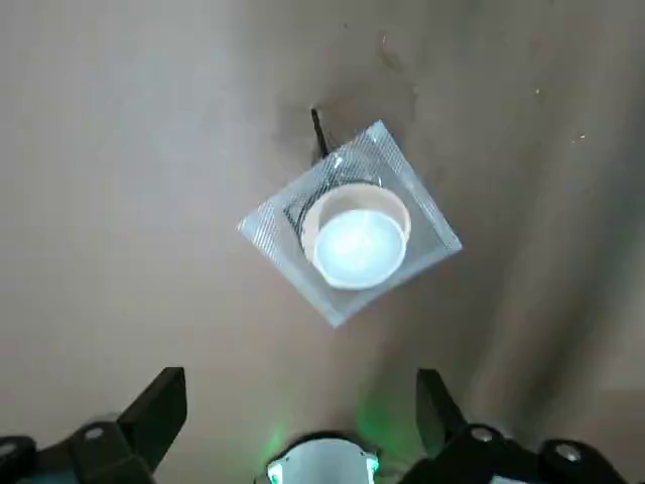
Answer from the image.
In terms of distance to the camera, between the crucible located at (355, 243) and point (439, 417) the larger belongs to the crucible located at (355, 243).
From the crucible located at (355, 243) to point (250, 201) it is 17.4 centimeters.
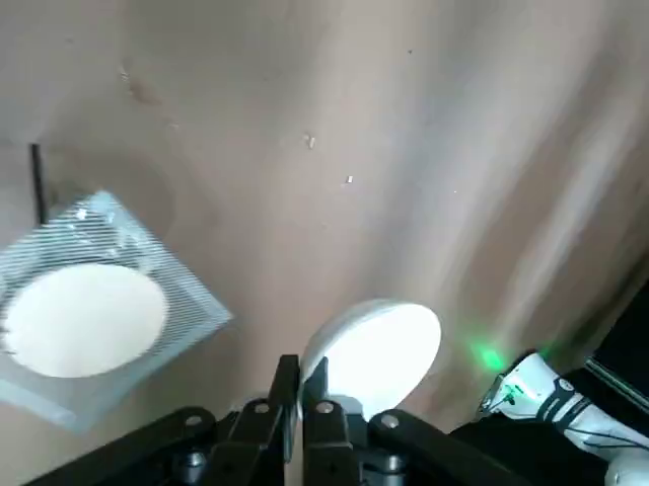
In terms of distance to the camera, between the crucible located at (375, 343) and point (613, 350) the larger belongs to point (613, 350).
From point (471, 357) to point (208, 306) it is 78.2 centimeters.
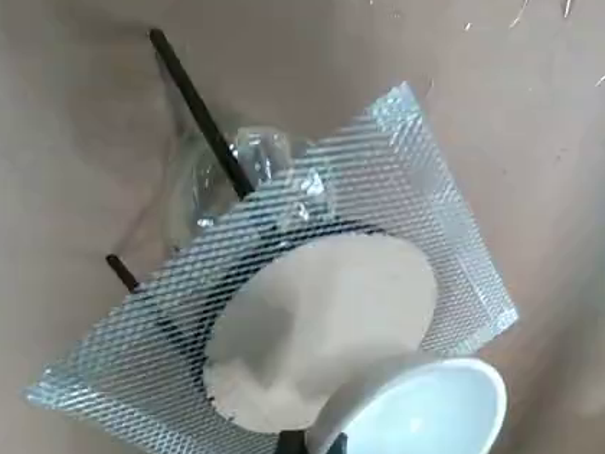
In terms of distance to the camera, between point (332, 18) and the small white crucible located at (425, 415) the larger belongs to point (332, 18).
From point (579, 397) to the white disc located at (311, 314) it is 57.7 centimeters.
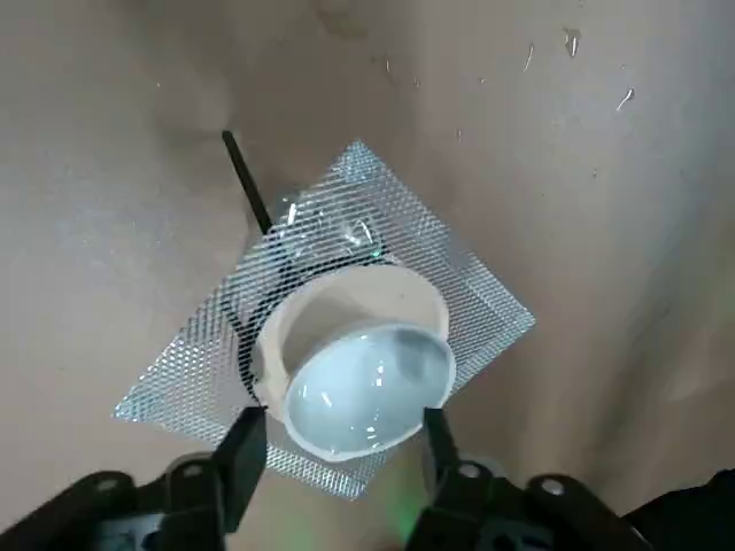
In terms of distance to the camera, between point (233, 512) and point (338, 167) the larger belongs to point (338, 167).
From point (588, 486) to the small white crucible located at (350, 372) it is 65.4 centimeters.
